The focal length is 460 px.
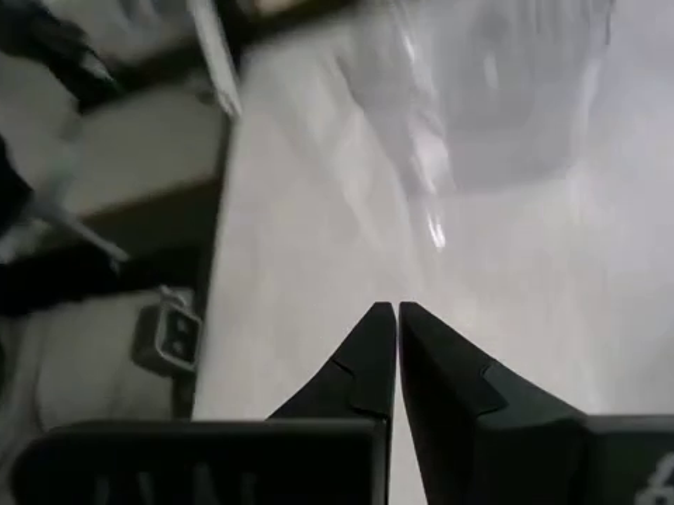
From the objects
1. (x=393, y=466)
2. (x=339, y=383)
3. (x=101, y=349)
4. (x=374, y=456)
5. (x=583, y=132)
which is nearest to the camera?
(x=374, y=456)

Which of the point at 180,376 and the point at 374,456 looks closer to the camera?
the point at 374,456

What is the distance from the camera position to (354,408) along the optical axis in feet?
0.20

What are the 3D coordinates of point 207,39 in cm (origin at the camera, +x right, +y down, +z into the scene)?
(-15.6, -25.7, 56.3)

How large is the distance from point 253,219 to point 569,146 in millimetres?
287

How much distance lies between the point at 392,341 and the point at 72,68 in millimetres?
741

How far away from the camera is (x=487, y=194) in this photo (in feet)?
1.19

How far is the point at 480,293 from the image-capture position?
319 millimetres

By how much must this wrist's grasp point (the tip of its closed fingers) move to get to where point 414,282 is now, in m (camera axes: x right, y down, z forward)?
(0.043, 0.004, 0.236)

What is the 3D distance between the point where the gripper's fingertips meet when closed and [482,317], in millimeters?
220

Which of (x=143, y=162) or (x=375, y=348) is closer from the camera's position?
(x=375, y=348)

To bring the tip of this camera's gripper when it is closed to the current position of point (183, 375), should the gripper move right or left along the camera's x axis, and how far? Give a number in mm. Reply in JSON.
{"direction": "left", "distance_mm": 134}

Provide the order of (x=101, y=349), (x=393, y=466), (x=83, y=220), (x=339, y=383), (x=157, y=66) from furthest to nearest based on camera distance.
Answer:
(x=157, y=66), (x=83, y=220), (x=101, y=349), (x=393, y=466), (x=339, y=383)

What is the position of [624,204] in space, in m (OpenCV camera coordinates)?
(0.204, -0.034, 0.315)

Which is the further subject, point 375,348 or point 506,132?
point 506,132

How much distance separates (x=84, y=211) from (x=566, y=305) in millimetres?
540

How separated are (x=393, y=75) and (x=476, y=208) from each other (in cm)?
20.9

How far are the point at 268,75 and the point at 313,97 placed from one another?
9.9 cm

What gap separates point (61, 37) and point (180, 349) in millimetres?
526

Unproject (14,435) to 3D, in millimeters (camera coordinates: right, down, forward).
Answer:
(-281, 160, 411)

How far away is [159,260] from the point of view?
1.531 feet

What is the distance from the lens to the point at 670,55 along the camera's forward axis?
36.9cm

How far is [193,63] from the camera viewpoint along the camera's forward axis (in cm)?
65.8

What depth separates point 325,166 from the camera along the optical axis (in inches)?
17.78

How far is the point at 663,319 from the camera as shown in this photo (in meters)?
0.27

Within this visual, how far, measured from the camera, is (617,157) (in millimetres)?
337

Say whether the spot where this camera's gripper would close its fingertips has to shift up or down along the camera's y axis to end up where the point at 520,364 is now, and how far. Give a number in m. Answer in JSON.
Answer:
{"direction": "down", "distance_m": 0.052}
